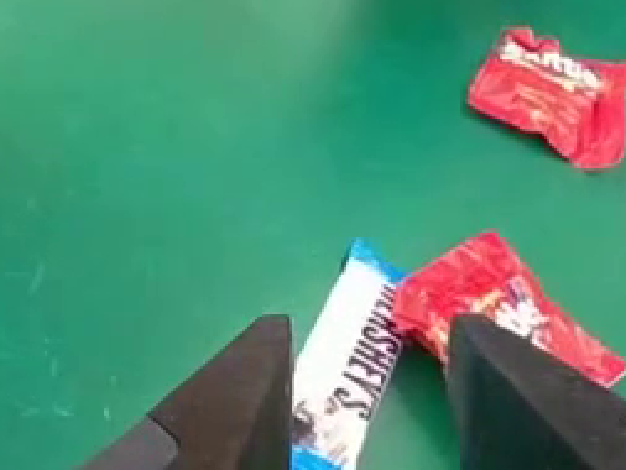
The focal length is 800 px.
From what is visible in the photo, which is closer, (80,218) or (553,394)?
(553,394)

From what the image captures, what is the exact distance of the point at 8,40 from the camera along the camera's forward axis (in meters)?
0.31

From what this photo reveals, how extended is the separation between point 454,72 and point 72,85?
0.574 feet

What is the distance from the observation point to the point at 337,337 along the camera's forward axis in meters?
0.27

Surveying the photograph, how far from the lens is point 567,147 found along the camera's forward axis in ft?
1.19

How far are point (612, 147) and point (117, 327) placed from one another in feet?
0.78

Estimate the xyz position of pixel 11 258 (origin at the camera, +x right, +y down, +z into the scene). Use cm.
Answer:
(-9.6, 0.7, 25.5)

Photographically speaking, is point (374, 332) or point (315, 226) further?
point (315, 226)

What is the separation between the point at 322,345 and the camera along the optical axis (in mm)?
264

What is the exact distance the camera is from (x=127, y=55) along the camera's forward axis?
0.32 metres

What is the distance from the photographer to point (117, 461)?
0.07 metres

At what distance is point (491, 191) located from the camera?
1.110 feet

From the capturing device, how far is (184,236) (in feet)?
0.92

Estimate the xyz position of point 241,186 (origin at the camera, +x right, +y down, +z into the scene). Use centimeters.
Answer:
(-2.7, -1.8, 30.0)

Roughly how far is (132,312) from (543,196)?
7.28 inches

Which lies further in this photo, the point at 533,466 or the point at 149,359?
the point at 149,359

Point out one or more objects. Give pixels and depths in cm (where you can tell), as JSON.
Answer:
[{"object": "red packet", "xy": [515, 307]}, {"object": "bar", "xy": [342, 377], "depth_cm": 25.8}]
